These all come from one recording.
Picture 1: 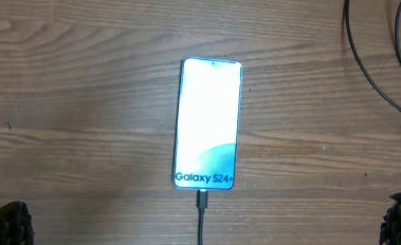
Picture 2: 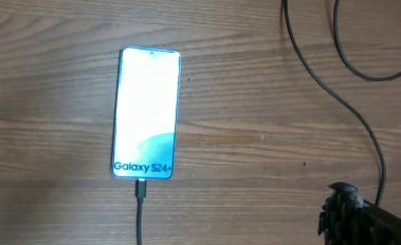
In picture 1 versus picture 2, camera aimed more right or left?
Left
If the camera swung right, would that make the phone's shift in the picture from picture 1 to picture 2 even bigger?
Yes
